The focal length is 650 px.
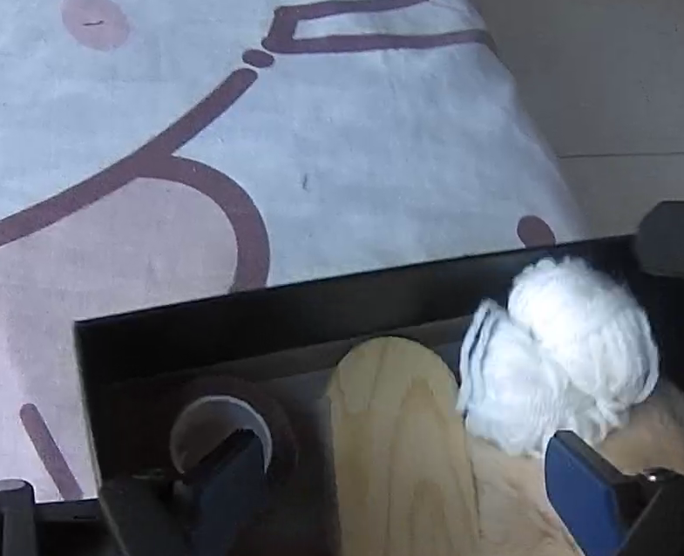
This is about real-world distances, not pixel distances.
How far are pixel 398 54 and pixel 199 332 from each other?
19.6 cm

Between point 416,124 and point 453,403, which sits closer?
point 453,403

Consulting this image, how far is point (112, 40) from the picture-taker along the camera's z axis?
27.2 centimetres

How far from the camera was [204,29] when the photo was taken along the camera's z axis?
0.939ft

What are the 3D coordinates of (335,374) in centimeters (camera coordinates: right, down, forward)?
(-0.2, 3.0, 19.9)

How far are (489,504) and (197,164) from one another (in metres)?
0.166

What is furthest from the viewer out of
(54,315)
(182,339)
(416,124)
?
(416,124)

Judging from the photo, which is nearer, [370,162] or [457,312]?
[457,312]

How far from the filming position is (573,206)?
0.996 feet

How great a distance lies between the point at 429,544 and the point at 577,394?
6.3 centimetres

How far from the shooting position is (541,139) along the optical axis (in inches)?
12.47

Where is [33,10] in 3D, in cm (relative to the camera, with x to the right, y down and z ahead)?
(-15.2, -12.9, 27.1)

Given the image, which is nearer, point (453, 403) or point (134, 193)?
point (453, 403)

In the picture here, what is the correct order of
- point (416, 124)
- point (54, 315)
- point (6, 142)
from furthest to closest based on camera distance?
1. point (416, 124)
2. point (6, 142)
3. point (54, 315)

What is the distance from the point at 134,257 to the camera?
22.7 centimetres

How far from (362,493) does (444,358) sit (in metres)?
0.052

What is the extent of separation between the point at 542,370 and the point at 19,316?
0.572 feet

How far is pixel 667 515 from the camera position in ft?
0.264

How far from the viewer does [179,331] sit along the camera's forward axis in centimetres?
16.2

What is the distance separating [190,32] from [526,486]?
0.241 meters

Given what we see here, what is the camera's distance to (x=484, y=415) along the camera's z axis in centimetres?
19.1

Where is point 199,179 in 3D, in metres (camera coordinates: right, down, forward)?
(-0.056, -0.038, 0.247)

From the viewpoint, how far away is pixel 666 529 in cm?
7.7
